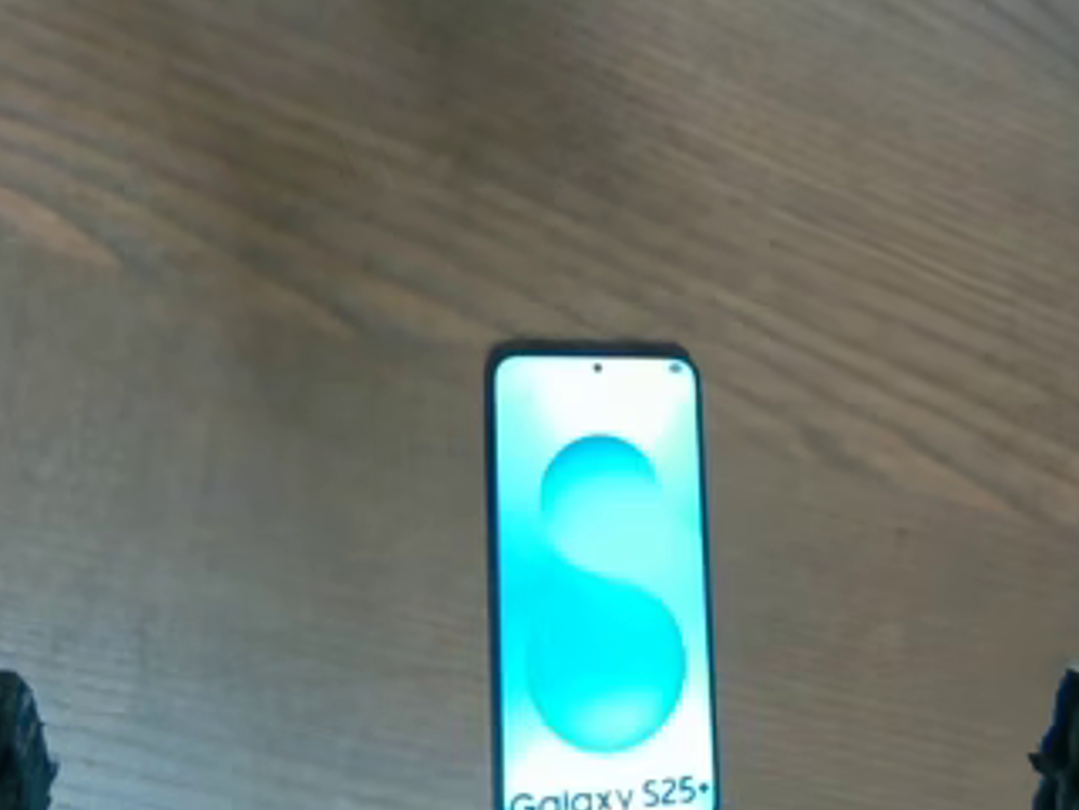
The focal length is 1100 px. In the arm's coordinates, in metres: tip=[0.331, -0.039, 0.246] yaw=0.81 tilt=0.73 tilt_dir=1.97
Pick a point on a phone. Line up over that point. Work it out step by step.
Phone: pixel (596, 401)
Where the gripper would land: (270, 635)
Offset right in the picture ≈ 0.101 m
Offset up in the picture ≈ 0.077 m
Picture right, in the arm's axes = (cos(yaw), sin(yaw)) = (cos(0.81), sin(0.81)) = (0.689, 0.724)
Picture up, in the arm's axes = (-sin(yaw), cos(yaw)) = (-0.724, 0.689)
Move = offset right * picture right + offset up * picture up = 0.101 * (0.689, 0.724) + 0.077 * (-0.724, 0.689) = (0.014, 0.126) m
Target = tip + move = (0.331, -0.039) + (0.014, 0.126) = (0.345, 0.087) m
Length of the move = sqrt(0.014^2 + 0.126^2) = 0.127 m
Lined up already (within 0.02 m)? 0.127 >= 0.02, so no
